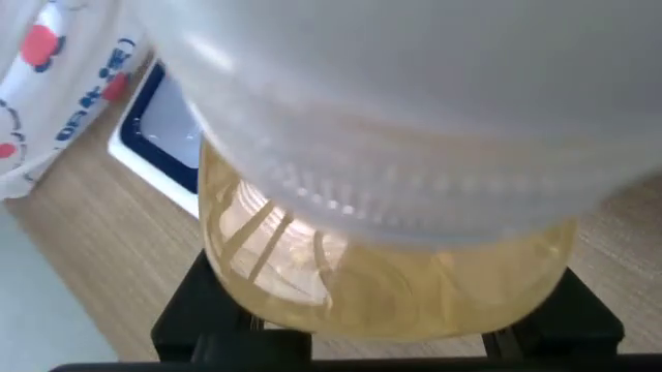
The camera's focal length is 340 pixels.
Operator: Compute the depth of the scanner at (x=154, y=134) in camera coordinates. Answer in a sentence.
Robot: The scanner at (x=154, y=134) sits about 21 centimetres away.
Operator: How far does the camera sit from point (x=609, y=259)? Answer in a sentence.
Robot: Point (x=609, y=259) sits about 20 centimetres away.
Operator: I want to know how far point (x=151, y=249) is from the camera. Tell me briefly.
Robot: Close to 26 centimetres.
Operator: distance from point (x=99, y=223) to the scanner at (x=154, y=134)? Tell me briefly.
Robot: About 12 centimetres apart.
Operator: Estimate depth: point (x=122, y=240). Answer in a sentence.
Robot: It's roughly 26 centimetres from the lens.
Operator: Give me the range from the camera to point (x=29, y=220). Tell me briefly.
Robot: 29 centimetres.
